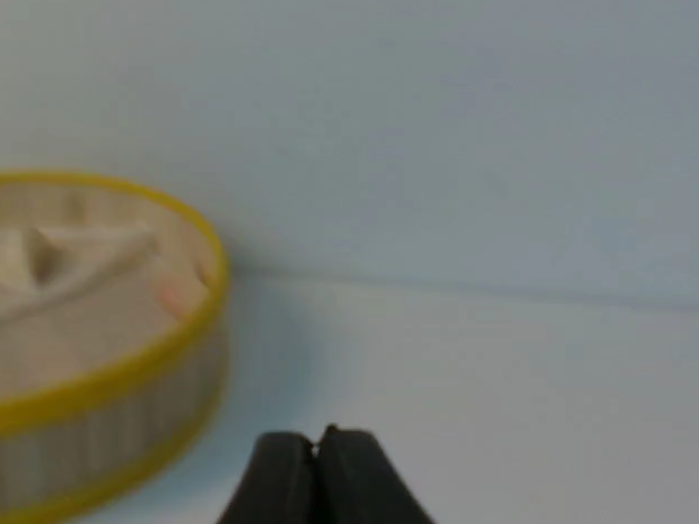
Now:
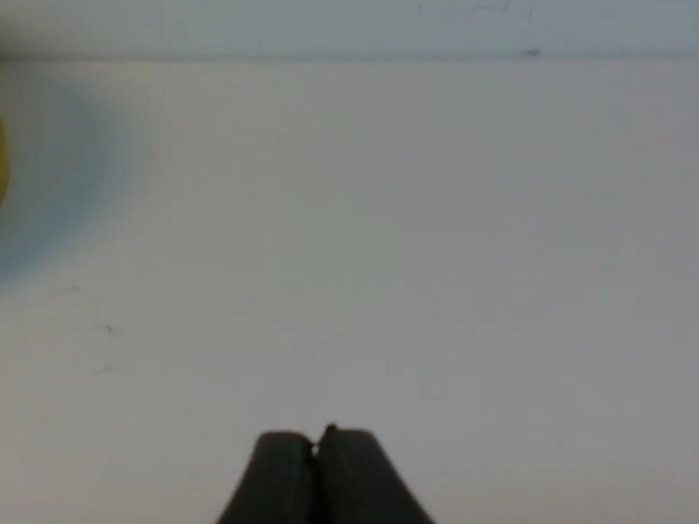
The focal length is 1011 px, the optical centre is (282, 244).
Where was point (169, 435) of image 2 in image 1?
out of view
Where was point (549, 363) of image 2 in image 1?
out of view
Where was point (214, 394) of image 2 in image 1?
out of view
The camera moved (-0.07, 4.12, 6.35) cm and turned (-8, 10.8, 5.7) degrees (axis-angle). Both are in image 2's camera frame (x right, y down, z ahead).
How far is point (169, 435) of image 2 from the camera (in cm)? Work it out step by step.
Match in image 1: out of view, so can't triangulate
Estimated depth ≈ 32.0 cm
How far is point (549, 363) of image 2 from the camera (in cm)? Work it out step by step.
Match in image 1: out of view, so can't triangulate
Estimated depth ≈ 34.3 cm
